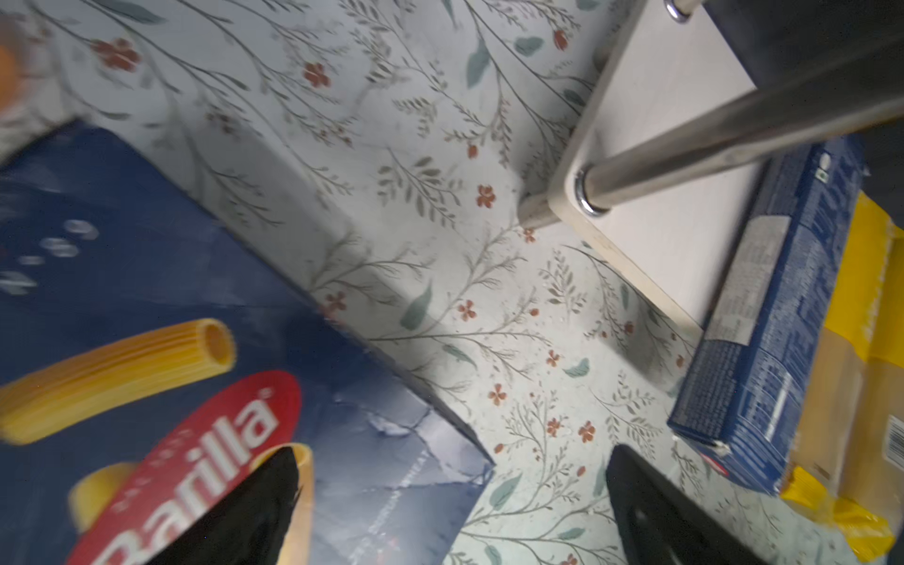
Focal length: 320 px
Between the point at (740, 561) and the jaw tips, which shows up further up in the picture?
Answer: the jaw tips
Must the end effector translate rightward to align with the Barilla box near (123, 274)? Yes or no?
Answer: no
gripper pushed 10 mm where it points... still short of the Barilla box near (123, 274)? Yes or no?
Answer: yes
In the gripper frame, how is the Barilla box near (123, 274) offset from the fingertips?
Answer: left 101 mm, up 46 mm, forward 26 mm
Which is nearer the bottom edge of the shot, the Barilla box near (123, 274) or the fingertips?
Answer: the fingertips
